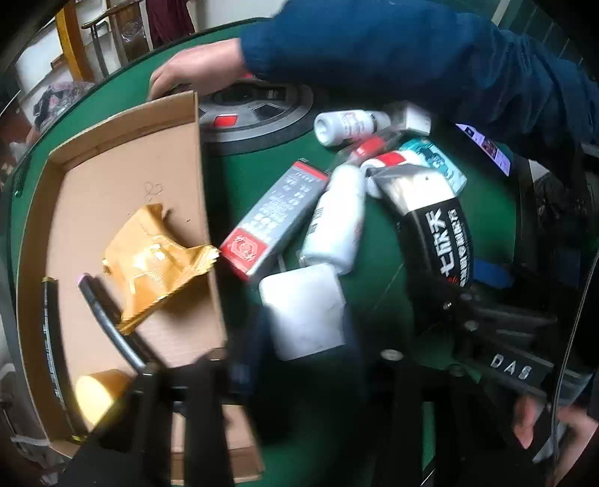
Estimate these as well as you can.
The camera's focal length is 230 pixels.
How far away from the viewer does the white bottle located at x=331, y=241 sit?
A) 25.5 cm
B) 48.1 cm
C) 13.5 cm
C) 13.5 cm
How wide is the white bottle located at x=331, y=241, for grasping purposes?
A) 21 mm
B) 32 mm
B) 32 mm
